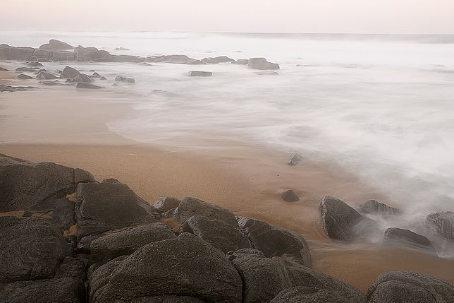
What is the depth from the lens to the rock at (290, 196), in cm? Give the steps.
Opposite edges: (280, 196), (298, 196)
Physical size across the line of sight: about 29.4 cm
Apparent size = 298 - 280 = 18 px
Focal length: about 380 px
Distance = focal length * physical size / apparent size = 380 * 29.4 / 18 = 620.7 cm
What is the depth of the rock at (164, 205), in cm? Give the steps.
Opposite edges: (154, 208), (180, 199)
Physical size across the line of sight: about 35.8 cm
Apparent size = sqrt((180 - 154)^2 + (208 - 199)^2) = 28 px
Distance = focal length * physical size / apparent size = 380 * 35.8 / 28 = 485.9 cm
